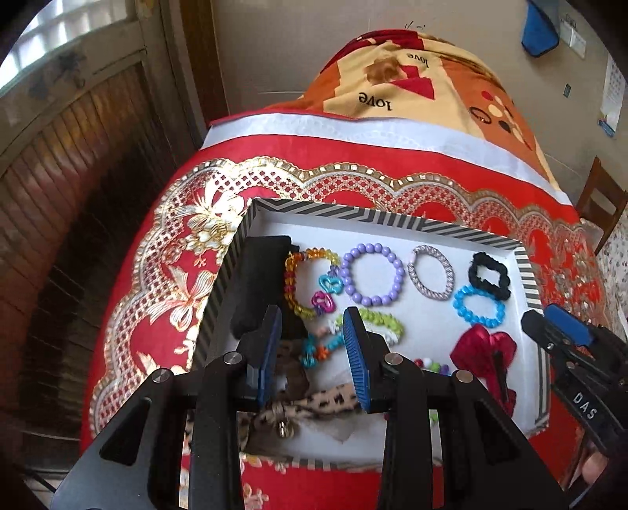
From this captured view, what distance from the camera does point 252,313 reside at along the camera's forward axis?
0.540 feet

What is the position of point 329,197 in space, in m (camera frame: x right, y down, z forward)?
(0.021, -0.068, 0.267)

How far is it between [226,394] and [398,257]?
0.221m

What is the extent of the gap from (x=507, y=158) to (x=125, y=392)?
0.586 m

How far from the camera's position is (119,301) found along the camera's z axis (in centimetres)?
21.2

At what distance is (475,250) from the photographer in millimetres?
246

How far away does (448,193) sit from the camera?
0.858 ft

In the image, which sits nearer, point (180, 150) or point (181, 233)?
point (181, 233)

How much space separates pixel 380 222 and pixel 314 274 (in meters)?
0.088

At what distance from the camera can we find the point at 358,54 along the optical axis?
14.13 inches

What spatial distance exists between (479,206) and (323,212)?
8.42 inches

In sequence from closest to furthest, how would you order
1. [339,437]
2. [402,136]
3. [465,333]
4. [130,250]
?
[339,437] < [465,333] < [130,250] < [402,136]

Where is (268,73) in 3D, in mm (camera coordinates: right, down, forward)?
(-110, -476, 488)

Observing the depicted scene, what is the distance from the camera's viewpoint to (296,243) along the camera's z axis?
9.98 inches

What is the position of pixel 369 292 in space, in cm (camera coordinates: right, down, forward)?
(5.6, 3.3, 22.3)

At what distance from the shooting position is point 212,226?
0.269m

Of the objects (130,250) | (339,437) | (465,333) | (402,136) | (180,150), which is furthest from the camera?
(180,150)

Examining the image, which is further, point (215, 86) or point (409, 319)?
point (215, 86)

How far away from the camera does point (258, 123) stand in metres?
0.297

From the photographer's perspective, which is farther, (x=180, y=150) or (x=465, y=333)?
(x=180, y=150)

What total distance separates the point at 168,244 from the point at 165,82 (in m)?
0.398

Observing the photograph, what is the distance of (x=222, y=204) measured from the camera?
0.279m
